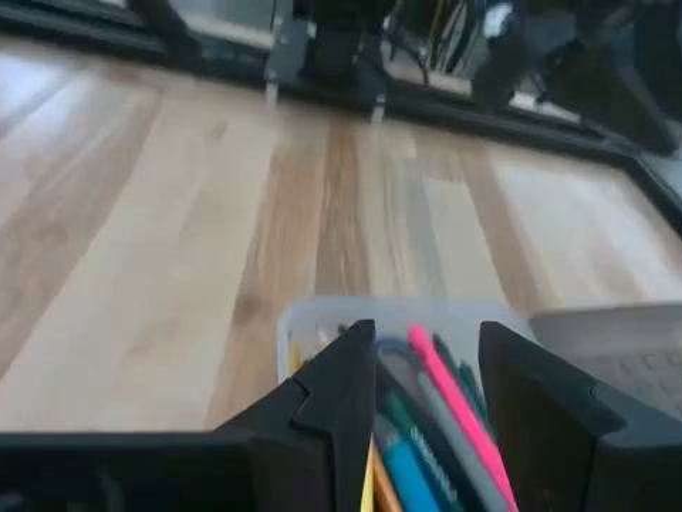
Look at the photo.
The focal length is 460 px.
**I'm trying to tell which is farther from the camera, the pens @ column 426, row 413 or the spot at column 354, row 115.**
That's the spot at column 354, row 115.

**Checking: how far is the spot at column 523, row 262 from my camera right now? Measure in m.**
About 0.347 meters from the camera.

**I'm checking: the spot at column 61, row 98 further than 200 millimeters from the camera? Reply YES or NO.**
YES

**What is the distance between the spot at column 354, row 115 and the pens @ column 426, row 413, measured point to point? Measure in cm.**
Approximately 34.6 centimeters.

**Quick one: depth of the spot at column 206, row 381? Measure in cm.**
The spot at column 206, row 381 sits about 22.7 centimeters away.

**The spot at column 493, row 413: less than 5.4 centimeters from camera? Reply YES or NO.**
NO

